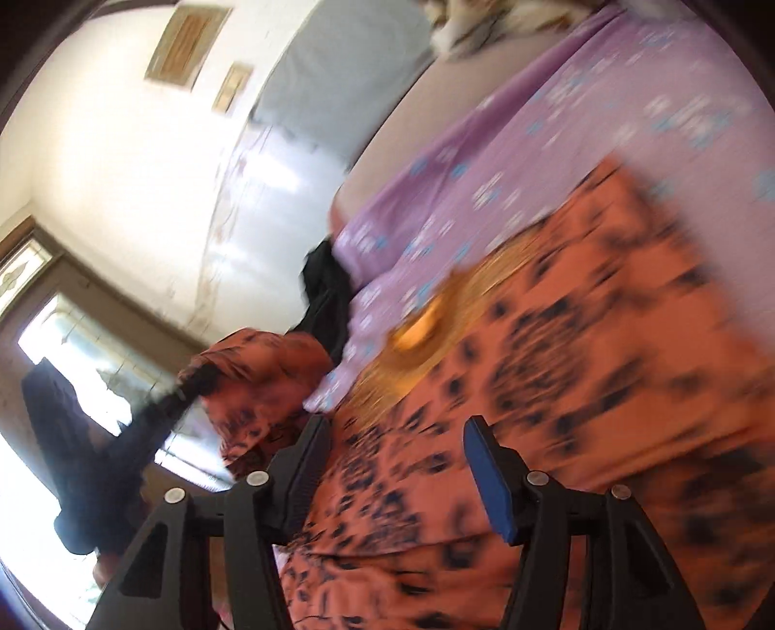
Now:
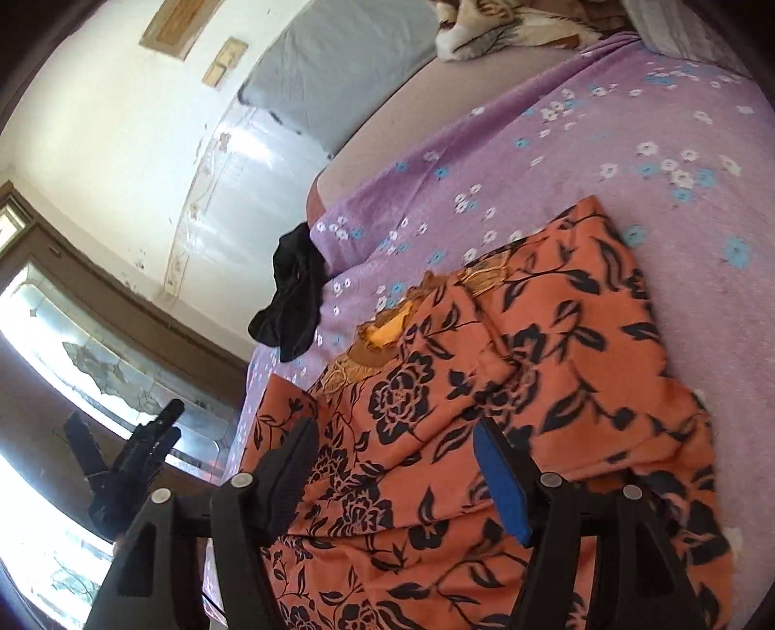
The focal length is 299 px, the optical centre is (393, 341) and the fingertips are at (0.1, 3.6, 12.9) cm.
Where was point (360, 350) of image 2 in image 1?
[388, 357]
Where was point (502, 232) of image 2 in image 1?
[527, 213]
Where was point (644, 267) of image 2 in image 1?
[678, 218]
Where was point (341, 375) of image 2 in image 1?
[370, 384]
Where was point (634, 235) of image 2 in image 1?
[661, 189]
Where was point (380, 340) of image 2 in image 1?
[407, 344]
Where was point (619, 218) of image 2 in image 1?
[644, 176]
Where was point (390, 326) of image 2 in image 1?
[417, 327]
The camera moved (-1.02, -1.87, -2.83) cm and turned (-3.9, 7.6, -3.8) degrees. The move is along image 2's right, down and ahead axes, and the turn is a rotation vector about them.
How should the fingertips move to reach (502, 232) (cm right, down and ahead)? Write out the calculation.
Match in image 1: (527, 213)
Lens distortion: too large to triangulate
Depth ≈ 29.3 cm
Right of the camera ≈ 11.9 cm
Down from the camera ≈ -11.8 cm
From the fingertips = (right, down, depth) − fingertips = (11.9, -11.8, 29.3) − (0.1, 3.6, 12.9) = (11.8, -15.4, 16.4) cm
Would the fingertips close on that exact spot? no
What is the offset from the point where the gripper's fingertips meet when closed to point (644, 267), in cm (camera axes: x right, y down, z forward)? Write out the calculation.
Match in image 1: (678, 218)
Lens distortion: too large to triangulate
Depth ≈ 14.7 cm
Right of the camera ≈ 17.4 cm
Down from the camera ≈ -5.1 cm
From the fingertips = (right, down, depth) − fingertips = (17.4, -5.1, 14.7) − (0.1, 3.6, 12.9) = (17.3, -8.7, 1.8) cm
Would the fingertips close on that exact spot? no
